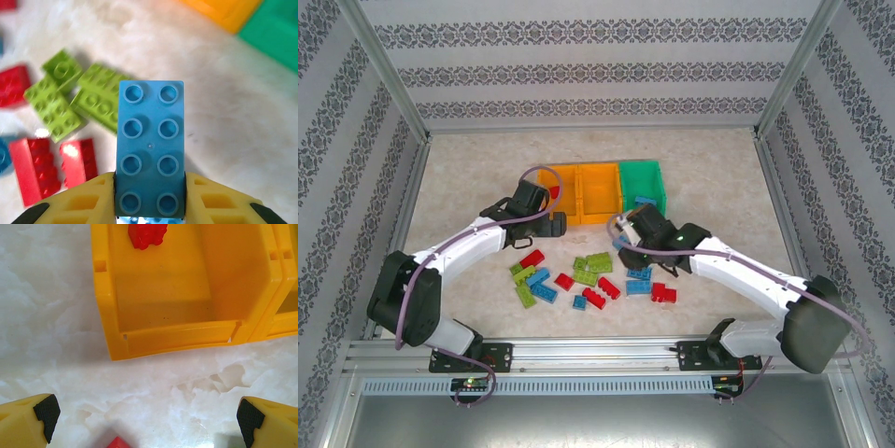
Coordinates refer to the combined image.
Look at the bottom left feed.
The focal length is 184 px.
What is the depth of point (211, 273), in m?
0.188
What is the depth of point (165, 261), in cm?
19.2
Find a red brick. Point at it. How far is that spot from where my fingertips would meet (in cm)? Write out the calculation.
Where the fingertips would meet: at (147, 404), depth ≈ 9.4 cm
Red brick: at (148, 233), depth ≈ 16.9 cm
Ahead = object depth − fingertip depth = 16.9 − 9.4 = 7.5 cm
Right of the fingertips ≈ 0.1 cm
Down from the fingertips ≈ -13.0 cm
Total distance = √(ahead² + right² + down²) = √(7.5² + 0.1² + (-13.0)²) = 15.0 cm
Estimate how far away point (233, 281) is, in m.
0.155
